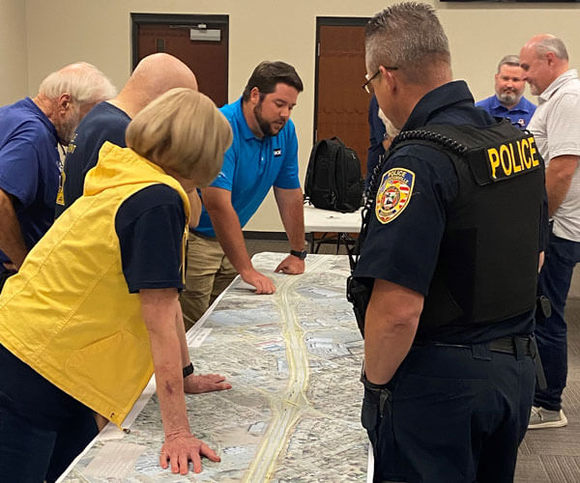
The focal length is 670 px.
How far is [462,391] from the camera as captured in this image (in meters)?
1.29

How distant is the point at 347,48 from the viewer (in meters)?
6.92

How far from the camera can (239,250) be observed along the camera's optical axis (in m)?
2.56

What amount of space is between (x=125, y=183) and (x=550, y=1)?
6.45 m

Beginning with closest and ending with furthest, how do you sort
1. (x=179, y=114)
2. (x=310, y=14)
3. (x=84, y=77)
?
1. (x=179, y=114)
2. (x=84, y=77)
3. (x=310, y=14)

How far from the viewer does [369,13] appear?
6.87 metres

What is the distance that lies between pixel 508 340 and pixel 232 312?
1100 mm

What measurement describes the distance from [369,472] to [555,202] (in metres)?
2.01

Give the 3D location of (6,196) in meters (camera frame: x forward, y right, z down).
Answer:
(2.12, -0.89, -0.14)

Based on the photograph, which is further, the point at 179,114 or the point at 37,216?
the point at 37,216

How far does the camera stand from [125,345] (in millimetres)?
1354

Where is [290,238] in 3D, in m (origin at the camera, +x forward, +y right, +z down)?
(3.02, 0.00, -0.02)

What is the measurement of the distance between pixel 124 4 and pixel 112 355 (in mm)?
6408

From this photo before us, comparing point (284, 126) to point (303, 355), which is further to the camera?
point (284, 126)

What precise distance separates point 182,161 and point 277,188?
5.86ft

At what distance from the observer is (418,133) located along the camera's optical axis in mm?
1258

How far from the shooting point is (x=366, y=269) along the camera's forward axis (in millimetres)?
1236

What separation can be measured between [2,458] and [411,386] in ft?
2.85

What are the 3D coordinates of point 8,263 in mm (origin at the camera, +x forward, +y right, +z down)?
(2354, -983, 76)

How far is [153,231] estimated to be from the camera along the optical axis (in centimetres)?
121

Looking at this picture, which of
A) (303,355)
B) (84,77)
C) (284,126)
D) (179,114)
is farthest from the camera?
(284,126)

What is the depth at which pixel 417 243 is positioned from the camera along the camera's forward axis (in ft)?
3.94

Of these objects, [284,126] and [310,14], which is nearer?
[284,126]
